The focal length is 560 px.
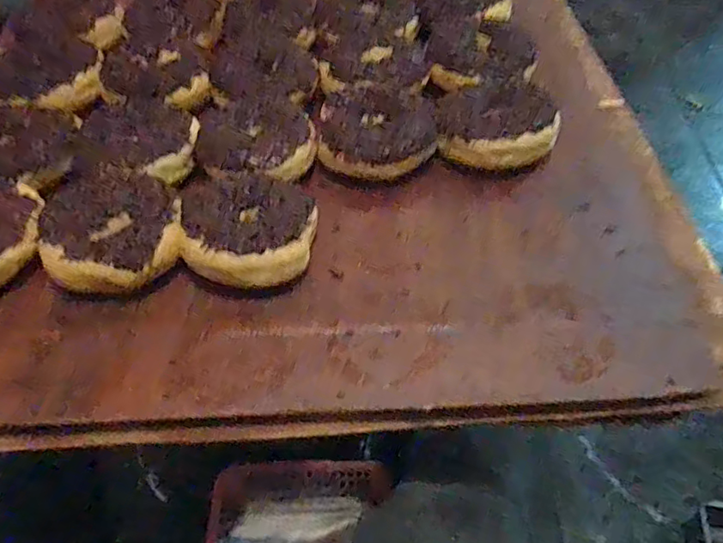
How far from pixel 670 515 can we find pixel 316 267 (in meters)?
0.574

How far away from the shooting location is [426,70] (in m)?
0.476

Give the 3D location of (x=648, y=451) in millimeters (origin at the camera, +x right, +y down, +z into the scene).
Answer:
(366, 229, 716)

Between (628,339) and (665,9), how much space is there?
1467mm

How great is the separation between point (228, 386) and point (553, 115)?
0.306 meters

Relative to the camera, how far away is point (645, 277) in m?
0.369

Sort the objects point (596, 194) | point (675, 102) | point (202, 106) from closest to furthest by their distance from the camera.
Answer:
1. point (596, 194)
2. point (202, 106)
3. point (675, 102)

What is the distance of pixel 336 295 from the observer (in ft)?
1.202

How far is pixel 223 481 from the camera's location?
627mm

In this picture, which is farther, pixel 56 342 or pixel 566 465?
pixel 566 465

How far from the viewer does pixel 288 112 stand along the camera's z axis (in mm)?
442

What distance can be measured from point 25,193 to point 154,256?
0.116 metres

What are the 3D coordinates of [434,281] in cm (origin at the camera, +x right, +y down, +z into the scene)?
(4.9, 0.7, 37.1)

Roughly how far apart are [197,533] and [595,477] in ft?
1.563

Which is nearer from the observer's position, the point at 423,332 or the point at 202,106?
the point at 423,332

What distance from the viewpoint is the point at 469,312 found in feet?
1.164

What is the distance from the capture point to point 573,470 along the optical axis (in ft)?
2.326

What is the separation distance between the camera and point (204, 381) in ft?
1.087

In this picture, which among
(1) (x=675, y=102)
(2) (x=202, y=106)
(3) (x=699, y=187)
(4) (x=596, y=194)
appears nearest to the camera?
(4) (x=596, y=194)

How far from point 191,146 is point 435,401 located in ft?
0.867

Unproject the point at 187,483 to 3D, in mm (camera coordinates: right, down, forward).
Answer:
(-189, 230, 610)

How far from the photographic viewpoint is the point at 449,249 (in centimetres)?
38.9

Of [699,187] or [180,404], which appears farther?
[699,187]
